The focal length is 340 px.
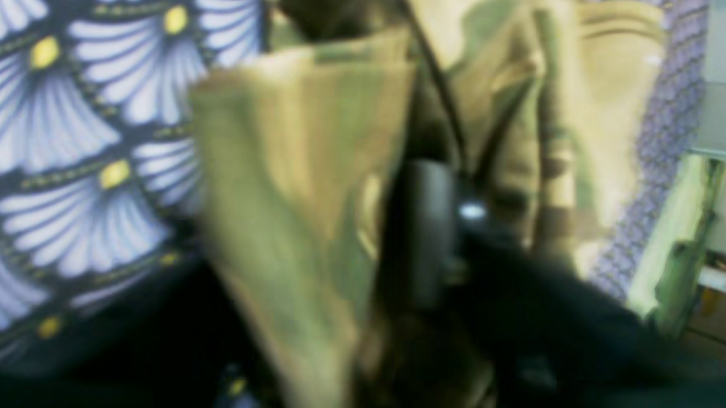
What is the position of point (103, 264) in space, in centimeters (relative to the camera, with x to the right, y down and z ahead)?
(-6.7, 1.6, 8.7)

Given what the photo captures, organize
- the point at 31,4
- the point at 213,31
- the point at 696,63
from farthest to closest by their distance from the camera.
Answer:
1. the point at 696,63
2. the point at 213,31
3. the point at 31,4

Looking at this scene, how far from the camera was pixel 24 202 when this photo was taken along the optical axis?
0.247 feet

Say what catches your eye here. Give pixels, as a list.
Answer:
- T-shirt (292, 185)

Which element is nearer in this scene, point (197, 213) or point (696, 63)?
point (197, 213)

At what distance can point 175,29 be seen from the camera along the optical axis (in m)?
0.09

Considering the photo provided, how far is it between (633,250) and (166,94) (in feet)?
1.81

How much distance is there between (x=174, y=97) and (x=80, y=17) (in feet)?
0.08

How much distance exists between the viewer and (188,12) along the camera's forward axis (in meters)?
0.09

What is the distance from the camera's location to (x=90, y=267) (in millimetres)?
86

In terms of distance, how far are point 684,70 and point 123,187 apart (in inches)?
23.09

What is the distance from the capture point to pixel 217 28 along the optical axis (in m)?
0.09

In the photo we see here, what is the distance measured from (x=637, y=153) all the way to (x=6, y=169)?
47.8 cm

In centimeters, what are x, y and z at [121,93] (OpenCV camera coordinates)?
(-5.8, -2.7, 8.2)

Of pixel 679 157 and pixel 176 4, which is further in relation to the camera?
pixel 679 157

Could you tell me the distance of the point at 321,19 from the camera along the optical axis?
9.4cm

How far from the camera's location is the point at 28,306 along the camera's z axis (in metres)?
0.08

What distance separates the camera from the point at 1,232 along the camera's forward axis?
0.07 metres
